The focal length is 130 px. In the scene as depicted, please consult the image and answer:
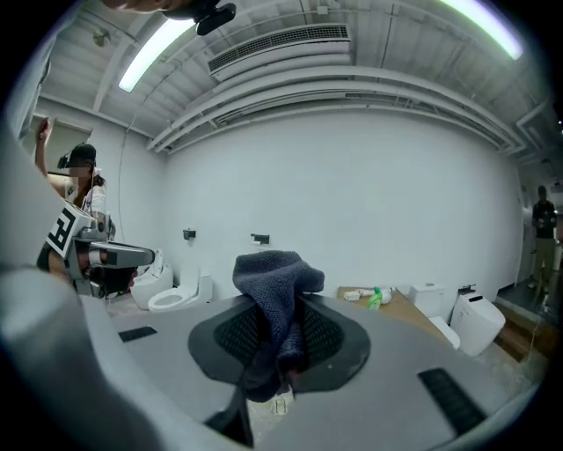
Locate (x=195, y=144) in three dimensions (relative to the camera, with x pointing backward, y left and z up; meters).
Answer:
(-1.693, 1.379, 1.302)

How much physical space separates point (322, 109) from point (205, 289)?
232.7 centimetres

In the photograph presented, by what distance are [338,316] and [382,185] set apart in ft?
4.416

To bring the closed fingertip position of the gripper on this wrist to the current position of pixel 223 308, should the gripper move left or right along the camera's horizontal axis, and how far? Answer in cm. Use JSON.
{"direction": "left", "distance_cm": 3.2}

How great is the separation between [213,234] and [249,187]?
739 millimetres

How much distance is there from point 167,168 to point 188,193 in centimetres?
101.3

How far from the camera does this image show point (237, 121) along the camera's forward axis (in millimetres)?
1416

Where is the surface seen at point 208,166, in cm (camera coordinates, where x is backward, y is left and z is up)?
(-157.8, 99.5, 79.8)

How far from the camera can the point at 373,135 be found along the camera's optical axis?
1014 mm

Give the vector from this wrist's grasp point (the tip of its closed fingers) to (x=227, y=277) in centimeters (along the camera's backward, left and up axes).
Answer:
(-136.5, 65.6, -56.9)

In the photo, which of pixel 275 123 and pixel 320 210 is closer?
pixel 320 210

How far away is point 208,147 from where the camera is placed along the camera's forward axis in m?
1.600

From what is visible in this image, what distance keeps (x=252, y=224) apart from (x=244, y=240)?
20.2cm

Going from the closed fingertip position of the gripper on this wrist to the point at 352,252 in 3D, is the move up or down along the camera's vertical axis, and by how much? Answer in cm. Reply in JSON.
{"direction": "down", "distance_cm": 18.0}

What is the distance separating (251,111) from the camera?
1.299 meters

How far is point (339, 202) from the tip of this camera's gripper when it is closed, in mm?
1171

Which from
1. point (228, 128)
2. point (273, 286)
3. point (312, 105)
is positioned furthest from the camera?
point (228, 128)

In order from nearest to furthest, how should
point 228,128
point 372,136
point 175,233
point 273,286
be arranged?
point 273,286 < point 372,136 < point 228,128 < point 175,233

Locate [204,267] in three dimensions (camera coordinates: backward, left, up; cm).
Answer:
(-158.9, 104.3, -55.2)

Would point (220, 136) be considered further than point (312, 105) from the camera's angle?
Yes

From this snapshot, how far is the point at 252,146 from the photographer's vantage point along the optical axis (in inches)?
54.52

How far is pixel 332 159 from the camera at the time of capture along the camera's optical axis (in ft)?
3.740

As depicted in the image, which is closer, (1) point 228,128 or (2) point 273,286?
(2) point 273,286

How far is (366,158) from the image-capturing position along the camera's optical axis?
104.6 centimetres

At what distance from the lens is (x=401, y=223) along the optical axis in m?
0.955

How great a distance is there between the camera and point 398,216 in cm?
96.3

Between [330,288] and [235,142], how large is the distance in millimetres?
1965
